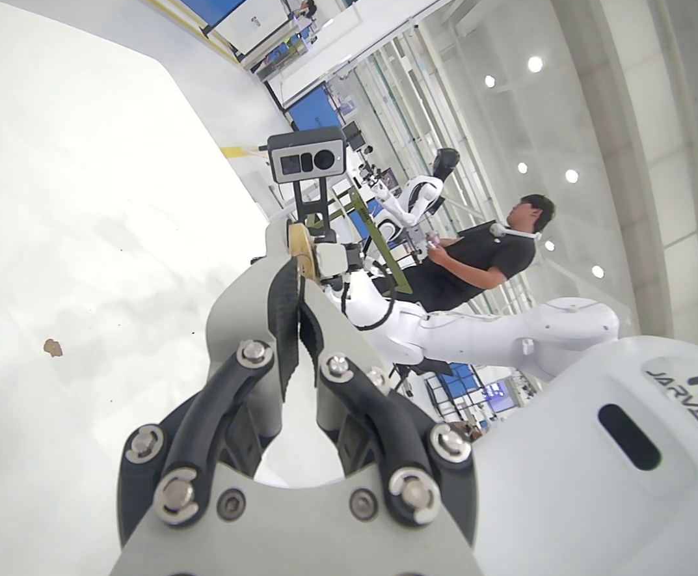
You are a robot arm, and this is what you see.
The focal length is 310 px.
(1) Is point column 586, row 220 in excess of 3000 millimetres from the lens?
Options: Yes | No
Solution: Yes
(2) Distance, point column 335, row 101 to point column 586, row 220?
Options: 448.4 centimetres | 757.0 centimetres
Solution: 448.4 centimetres
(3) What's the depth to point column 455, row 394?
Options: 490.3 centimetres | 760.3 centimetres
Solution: 490.3 centimetres
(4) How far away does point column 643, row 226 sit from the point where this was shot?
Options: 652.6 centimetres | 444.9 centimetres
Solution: 444.9 centimetres
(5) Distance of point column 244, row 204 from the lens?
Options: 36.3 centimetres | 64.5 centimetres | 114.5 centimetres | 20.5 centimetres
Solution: 64.5 centimetres
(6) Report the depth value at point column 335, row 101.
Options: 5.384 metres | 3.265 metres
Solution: 5.384 metres
